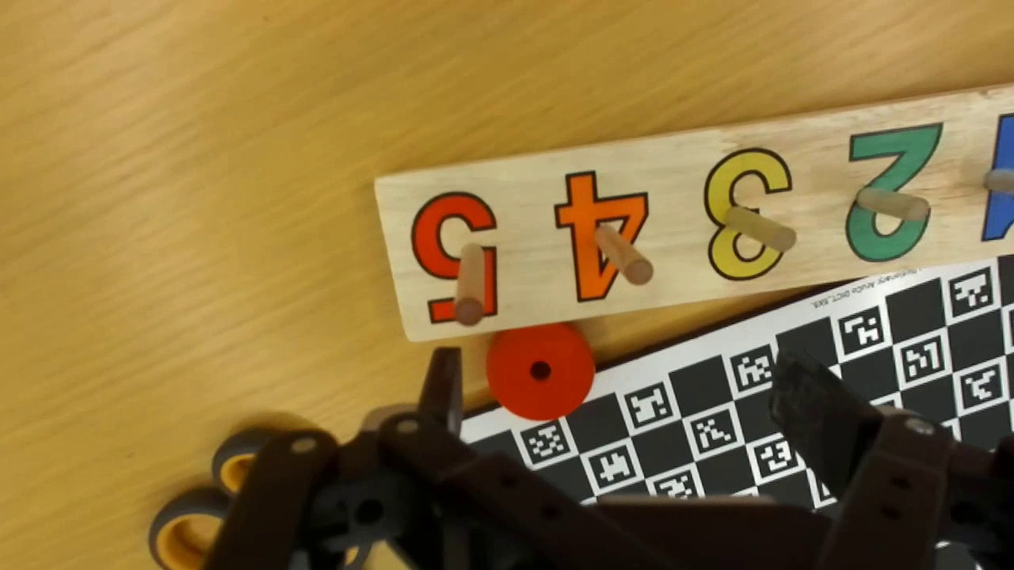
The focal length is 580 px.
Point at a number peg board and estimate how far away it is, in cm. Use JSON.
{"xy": [680, 222], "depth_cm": 17.8}
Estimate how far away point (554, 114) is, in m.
0.177
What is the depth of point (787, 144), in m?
0.172
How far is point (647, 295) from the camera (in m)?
0.185
